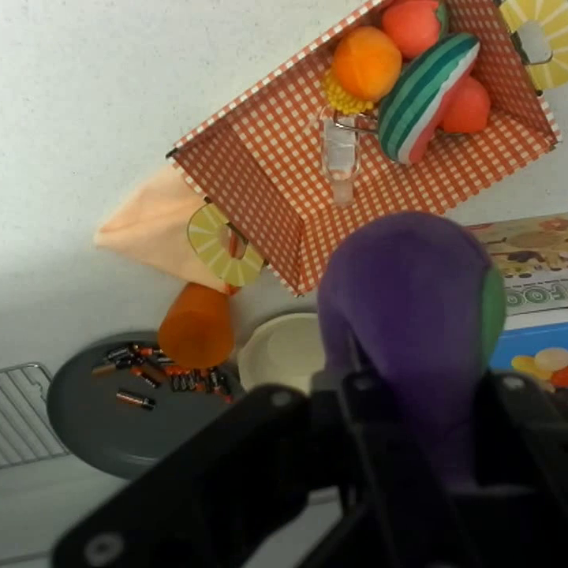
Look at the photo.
Operator: Judging by the image, how wide do you think the watermelon-slice toy located at 423,95 is? I need it in cm.
Robot: 4.1 centimetres
Operator: For this image, determine the depth of the orange toy located at 367,64. I need it in cm.
Robot: 45.5 centimetres
